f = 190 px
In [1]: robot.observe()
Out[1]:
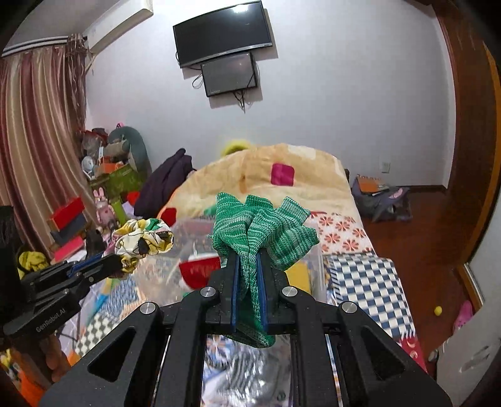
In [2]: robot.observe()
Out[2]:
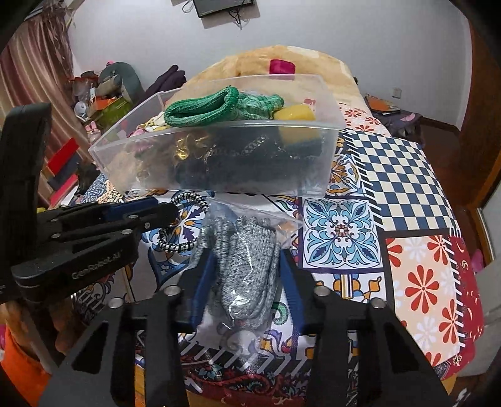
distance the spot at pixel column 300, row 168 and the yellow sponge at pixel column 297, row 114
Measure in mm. 45
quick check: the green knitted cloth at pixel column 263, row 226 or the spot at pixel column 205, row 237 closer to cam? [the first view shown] green knitted cloth at pixel column 263, row 226
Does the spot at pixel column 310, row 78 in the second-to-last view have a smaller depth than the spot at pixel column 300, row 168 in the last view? No.
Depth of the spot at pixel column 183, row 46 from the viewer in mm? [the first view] 1058
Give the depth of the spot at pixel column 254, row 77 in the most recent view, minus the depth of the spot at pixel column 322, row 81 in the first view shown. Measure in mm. -901
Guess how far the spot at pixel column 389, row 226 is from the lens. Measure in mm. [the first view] 1096
